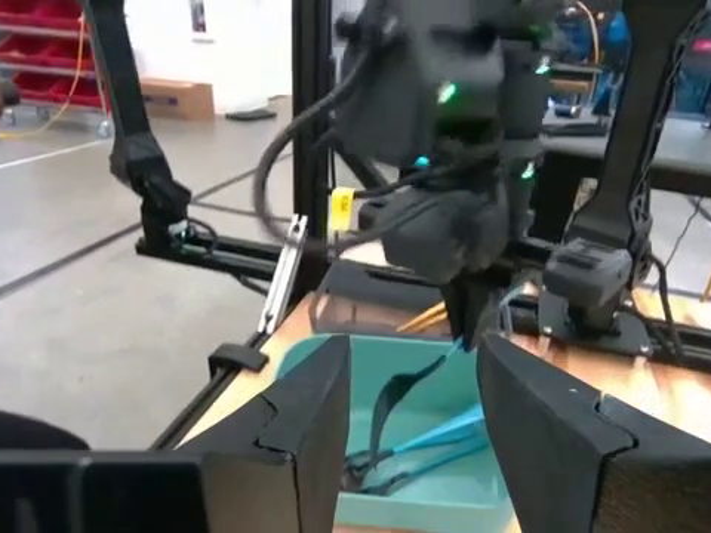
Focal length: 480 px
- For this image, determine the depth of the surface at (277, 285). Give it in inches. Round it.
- about 23in
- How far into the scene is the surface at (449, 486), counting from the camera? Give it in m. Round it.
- about 0.38m
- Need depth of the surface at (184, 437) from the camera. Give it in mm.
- about 425mm
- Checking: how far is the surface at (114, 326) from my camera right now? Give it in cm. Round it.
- about 195cm
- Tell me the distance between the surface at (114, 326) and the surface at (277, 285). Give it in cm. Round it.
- about 163cm
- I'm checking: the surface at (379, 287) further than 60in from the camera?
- nope
